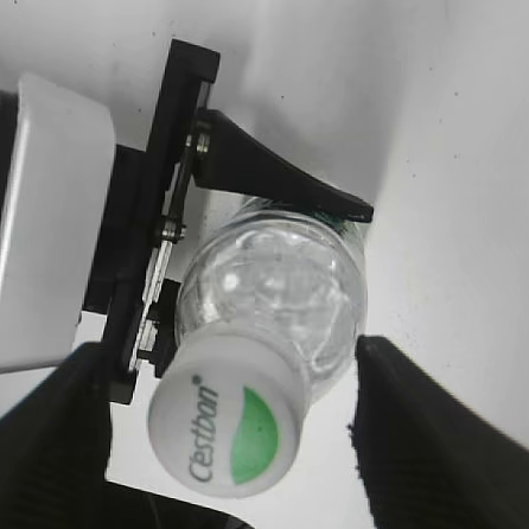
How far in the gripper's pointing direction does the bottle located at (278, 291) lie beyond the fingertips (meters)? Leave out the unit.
0.04

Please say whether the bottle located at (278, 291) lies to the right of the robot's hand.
yes

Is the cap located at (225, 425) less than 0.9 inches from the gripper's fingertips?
yes

